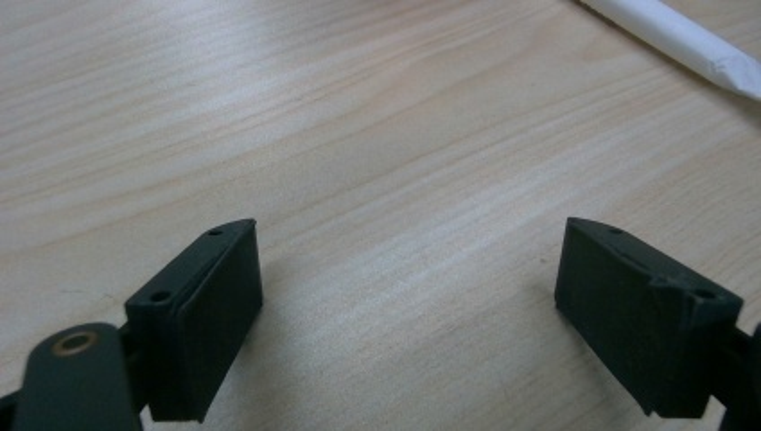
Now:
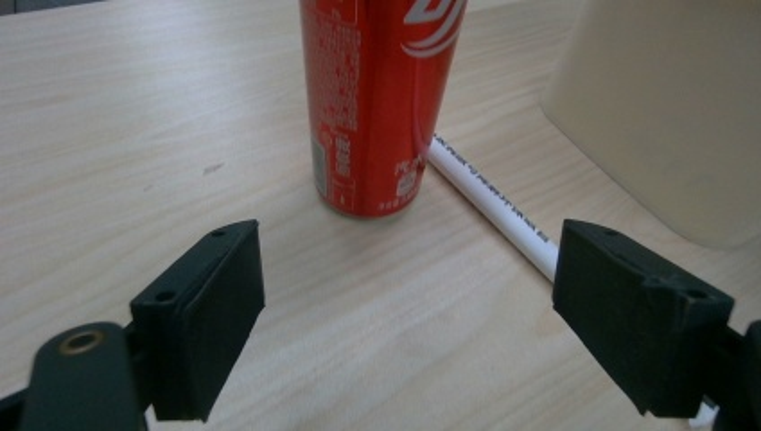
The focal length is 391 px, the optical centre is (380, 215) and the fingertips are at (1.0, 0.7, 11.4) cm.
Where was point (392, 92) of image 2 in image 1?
out of view
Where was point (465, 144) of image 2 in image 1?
out of view
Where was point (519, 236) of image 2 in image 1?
out of view
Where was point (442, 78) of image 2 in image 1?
out of view
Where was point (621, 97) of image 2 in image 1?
out of view
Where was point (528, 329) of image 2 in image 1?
[573, 54]
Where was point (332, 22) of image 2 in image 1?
out of view
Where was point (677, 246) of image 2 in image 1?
out of view
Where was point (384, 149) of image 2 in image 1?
out of view
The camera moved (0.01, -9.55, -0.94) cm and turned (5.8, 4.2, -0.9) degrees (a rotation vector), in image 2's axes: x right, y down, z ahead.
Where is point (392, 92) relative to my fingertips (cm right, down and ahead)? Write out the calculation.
In image 1: out of view, so can't triangulate
Estimated depth ~ 14.0 cm
Right of the camera = (x - centre x) * depth / focal length = (392 - 380) * 14.0 / 391 = 0.4 cm
Down from the camera = (y - centre y) * depth / focal length = (92 - 215) * 14.0 / 391 = -4.4 cm
Offset = (right, down, depth) - fingertips = (0.4, -4.4, 14.0) - (1.0, 0.7, 11.4) = (-0.6, -5.1, 2.6) cm
Between the fingers? no
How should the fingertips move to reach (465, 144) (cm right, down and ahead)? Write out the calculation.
In image 1: out of view, so can't triangulate
Estimated depth ~ 23.5 cm
Right of the camera = (x - centre x) * depth / focal length = (465 - 380) * 23.5 / 391 = 5.1 cm
Down from the camera = (y - centre y) * depth / focal length = (144 - 215) * 23.5 / 391 = -4.3 cm
Offset = (right, down, depth) - fingertips = (5.1, -4.3, 23.5) - (1.0, 0.7, 11.4) = (4.1, -5.0, 12.1) cm
Between the fingers? no
